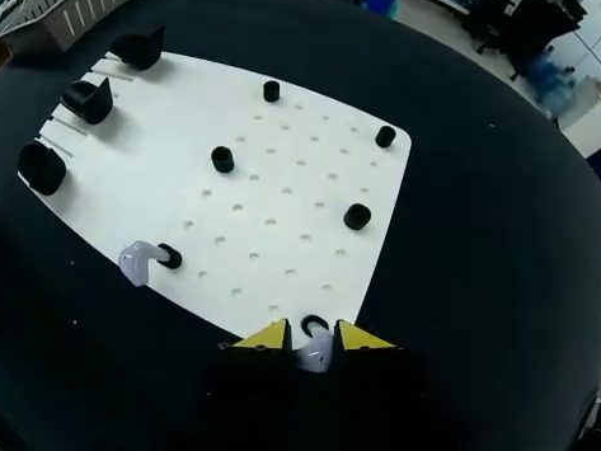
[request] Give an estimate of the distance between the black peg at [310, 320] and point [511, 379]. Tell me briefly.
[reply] Just about 16.6 cm.
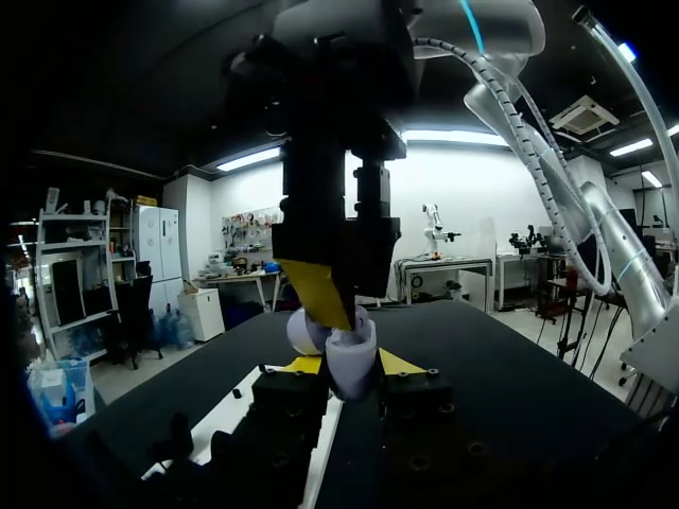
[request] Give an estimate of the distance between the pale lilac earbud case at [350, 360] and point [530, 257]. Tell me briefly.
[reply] Just about 306.5 cm.
